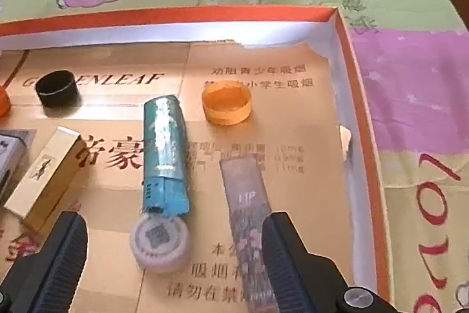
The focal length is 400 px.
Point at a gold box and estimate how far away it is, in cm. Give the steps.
Location: (49, 170)
Endpoints: (30, 165), (66, 190)
Span in pixels = sqrt((66 - 30)**2 + (190 - 165)**2) = 44 px
Actual span ~ 2.5 cm
Depth = focal length * actual span / span in pixels = 400 * 2.5 / 44 = 22.7 cm
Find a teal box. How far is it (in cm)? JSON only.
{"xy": [163, 152], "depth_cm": 20.9}
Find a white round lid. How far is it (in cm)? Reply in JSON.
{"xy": [161, 242], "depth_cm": 18.5}
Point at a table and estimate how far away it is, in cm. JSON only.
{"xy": [429, 75], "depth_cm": 25.4}
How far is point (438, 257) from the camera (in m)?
0.17
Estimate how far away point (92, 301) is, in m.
0.18
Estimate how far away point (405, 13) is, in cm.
30.8
